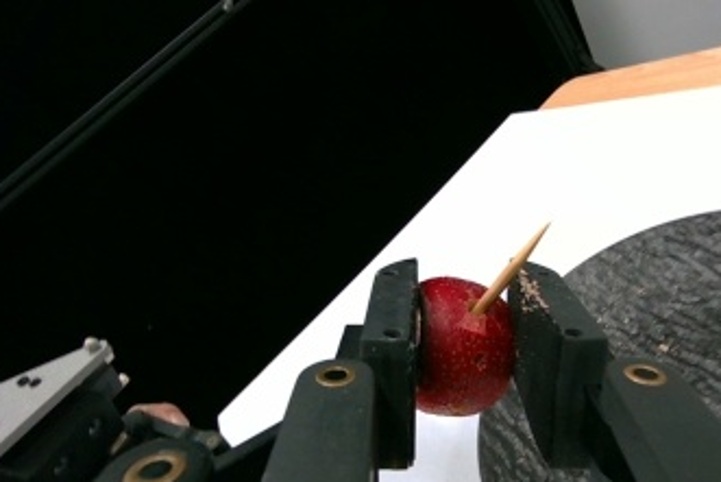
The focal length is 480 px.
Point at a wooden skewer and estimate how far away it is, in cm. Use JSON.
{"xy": [480, 304], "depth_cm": 9.2}
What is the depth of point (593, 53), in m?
1.302
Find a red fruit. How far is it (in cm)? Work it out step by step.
Position in the image: (467, 339)
Opposite edges: (464, 416), (469, 283)
Apparent size = sqrt((469 - 464)^2 + (416 - 283)^2) = 133 px
Actual size: about 2.6 cm
Depth = focal length * actual size / apparent size = 480 * 2.6 / 133 = 9.4 cm
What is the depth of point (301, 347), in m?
0.500
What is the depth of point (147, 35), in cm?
84.3
